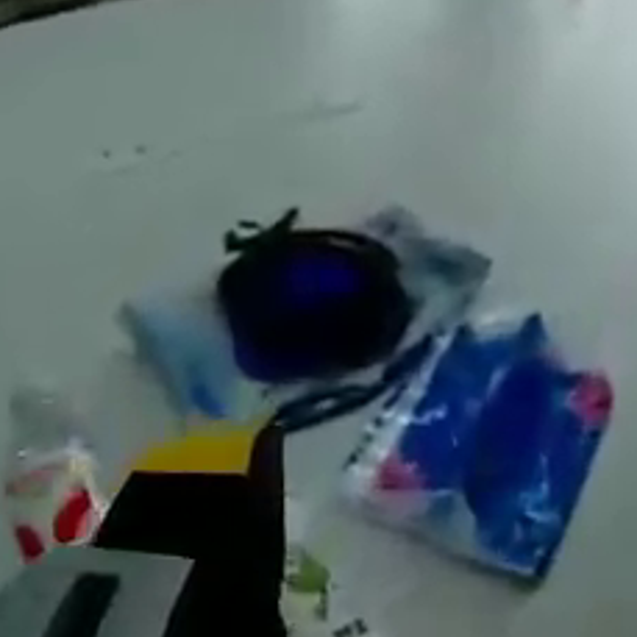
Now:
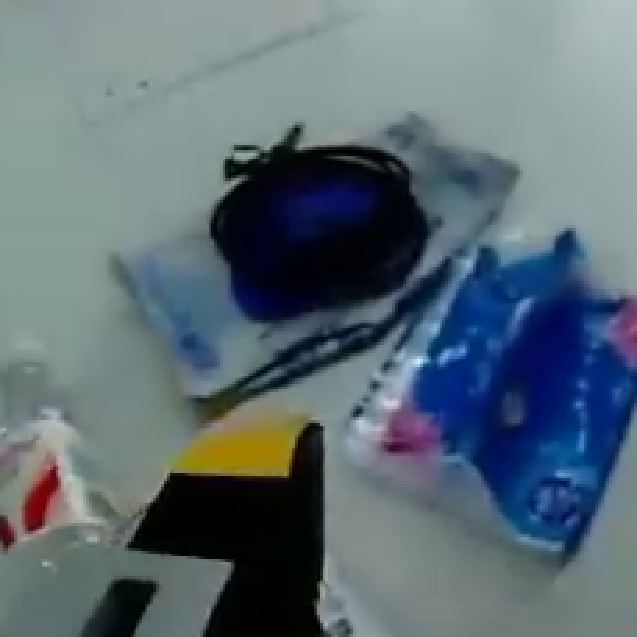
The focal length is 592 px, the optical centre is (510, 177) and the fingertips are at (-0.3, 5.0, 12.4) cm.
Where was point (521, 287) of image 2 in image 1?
[494, 361]
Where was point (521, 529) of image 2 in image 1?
[499, 556]
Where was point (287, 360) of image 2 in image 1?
[287, 414]
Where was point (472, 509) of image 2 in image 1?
[456, 539]
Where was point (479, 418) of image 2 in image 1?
[461, 465]
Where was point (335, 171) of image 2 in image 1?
[328, 253]
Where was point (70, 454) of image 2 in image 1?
[94, 479]
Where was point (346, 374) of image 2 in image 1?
[340, 427]
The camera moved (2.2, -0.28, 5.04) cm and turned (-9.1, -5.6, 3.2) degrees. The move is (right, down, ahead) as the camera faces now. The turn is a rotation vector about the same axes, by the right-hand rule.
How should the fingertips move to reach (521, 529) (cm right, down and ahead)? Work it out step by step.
In image 1: (499, 556)
Lens distortion: too large to triangulate
Depth by eye: about 19.3 cm
Right of the camera: about 0.4 cm
Down from the camera: about 13.2 cm
From the fingertips = (right, down, depth) - fingertips = (0.4, 13.2, 19.3) - (-0.3, 5.0, 12.4) = (0.7, 8.2, 6.9) cm
Would the fingertips close on that exact spot? no
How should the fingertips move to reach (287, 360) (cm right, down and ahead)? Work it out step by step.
In image 1: (287, 414)
Lens distortion: large, but it has little effect on this depth
Without the rotation = (287, 414) rotated by (9.1, 5.6, -3.2) degrees = (370, 315)
Parallax in x = 370 - 287 = 83 px
Pixels from centre = 370 - 510 = -140 px
Depth = (focal length * move right - pixels from centre * move ahead) / parallax = (592 * 2.2 - (-140) * 5.04) / 83 = (1302.4 - (-705.6)) / 83 = 2008 / 83 = 24.2 cm
Right of the camera: about -10.0 cm
Down from the camera: about 8.2 cm
From the fingertips = (right, down, depth) - fingertips = (-10.0, 8.2, 24.2) - (-0.3, 5.0, 12.4) = (-9.7, 3.2, 11.8) cm
Would the fingertips close on that exact spot? no
